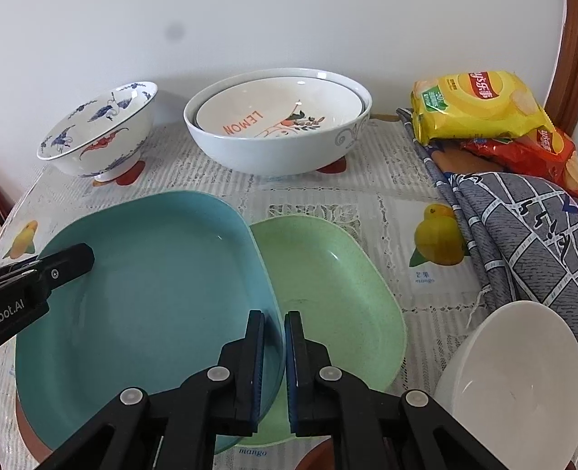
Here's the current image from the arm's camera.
Give an estimate of the distance between pixel (466,341) and pixel (376,122). Answer in mm. Number only.
Answer: 321
Check: pixel (466,341) nearer than 70 mm to camera? Reply YES or NO.
Answer: NO
depth from camera for pixel (299,388)
Answer in mm. Number only.
Answer: 71
Quick one: depth of pixel (138,166)? Answer in mm. Number only.
Answer: 322
Need the closer of pixel (432,340) and pixel (276,164) to the camera.
Answer: pixel (432,340)
Work out how far pixel (208,258) is from the camera's viewpoint. Answer in mm. Number only.
Answer: 150
Estimate the distance that separates pixel (432,340) and pixel (138,166). Answer in mm. Number only.
Answer: 373
What's the 3D distance pixel (208,258) to pixel (299,388)? Answer in mm. Number only.
Answer: 98
